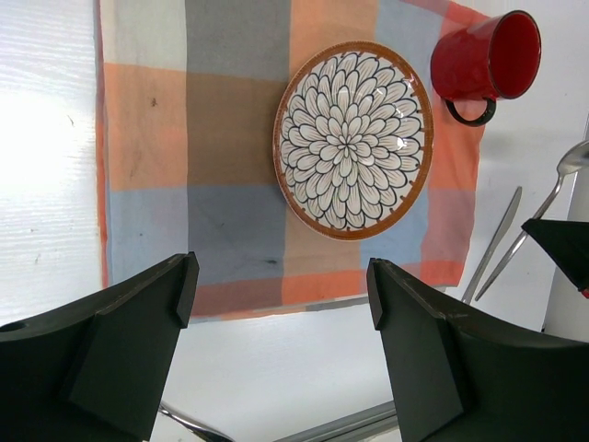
Relative to the TCP, is the plate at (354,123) off to the right?
Yes

I'd like the distance from the camera to the plate.
406 millimetres

Left or right: where is the spoon at (575,160) relative to the jaws?
Right

